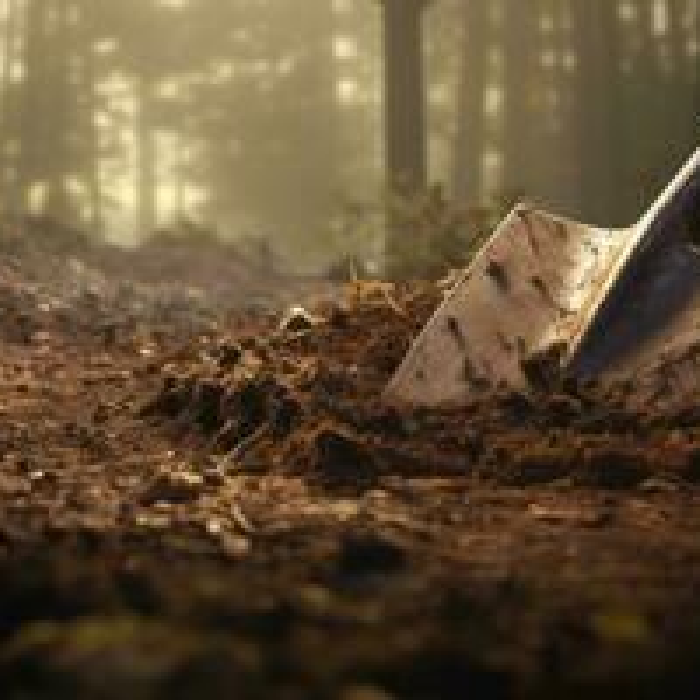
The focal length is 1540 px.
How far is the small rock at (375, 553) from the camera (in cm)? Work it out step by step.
Edge pixels: (336, 556), (408, 555)
Real span ~ 10.9 cm
Span in pixels = sqrt((408 - 336)**2 + (556 - 555)**2) = 72 px
Depth = focal length * real span / span in pixels = 1540 * 10.9 / 72 = 233.1 cm
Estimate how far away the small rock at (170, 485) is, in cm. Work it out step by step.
Edge pixels: (143, 489), (211, 485)
Real span ~ 13.6 cm
Span in pixels = sqrt((211 - 143)**2 + (489 - 485)**2) = 68 px
Depth = focal length * real span / span in pixels = 1540 * 13.6 / 68 = 308.0 cm
